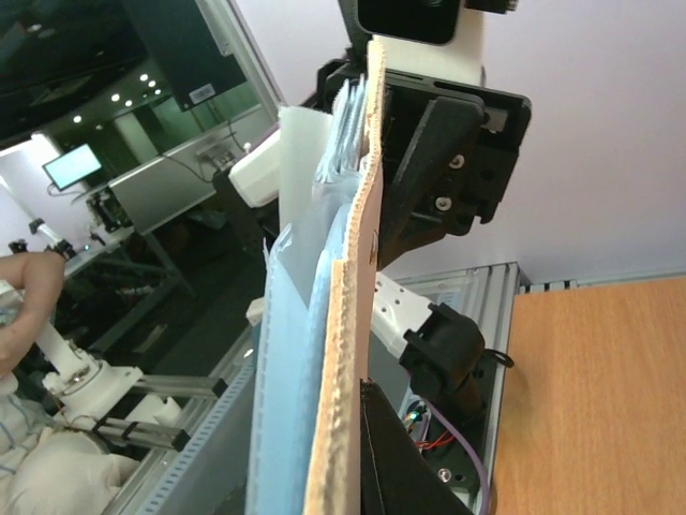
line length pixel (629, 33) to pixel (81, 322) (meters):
3.431
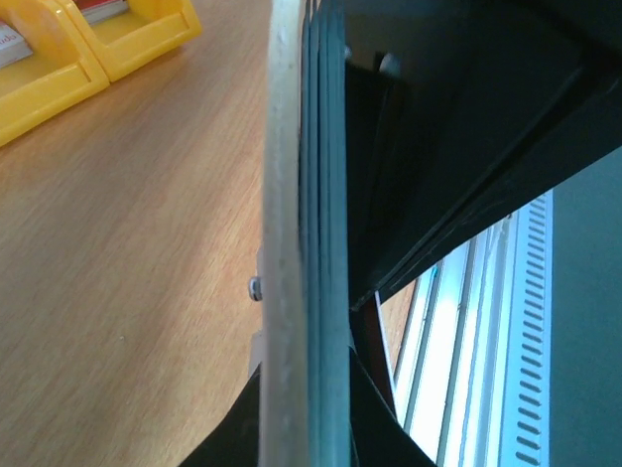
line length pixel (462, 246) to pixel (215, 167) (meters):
0.252
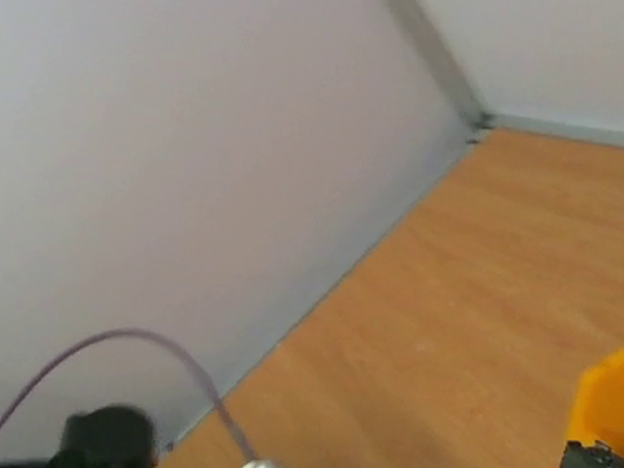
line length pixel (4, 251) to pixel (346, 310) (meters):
0.429
